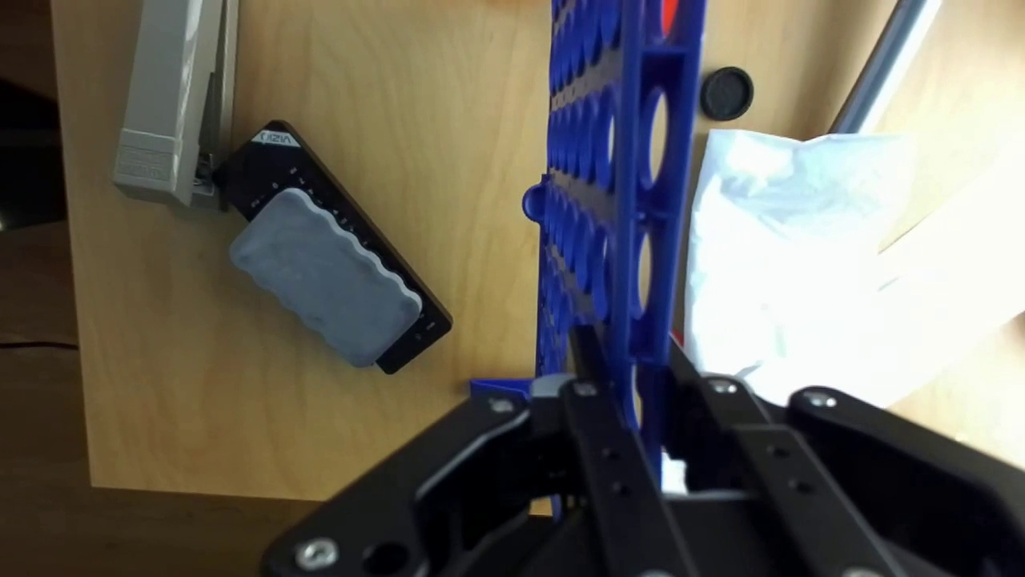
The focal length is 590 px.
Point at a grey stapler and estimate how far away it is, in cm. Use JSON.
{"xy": [164, 101], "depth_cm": 30.1}
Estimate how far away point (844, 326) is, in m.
0.393
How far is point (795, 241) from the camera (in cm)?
37.0
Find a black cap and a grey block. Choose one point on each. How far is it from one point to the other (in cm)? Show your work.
Black cap: at (728, 94), depth ≈ 34.7 cm
Grey block: at (328, 276), depth ≈ 33.5 cm
Gap across the image ≈ 25.6 cm
Depth gap = 34.7 - 33.5 = 1.2 cm
Distance = √(gap across the image² + depth gap²) = √(25.6² + 1.2²) = 25.6 cm
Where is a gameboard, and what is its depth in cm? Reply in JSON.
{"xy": [661, 192], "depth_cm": 12.7}
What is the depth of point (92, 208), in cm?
36.4
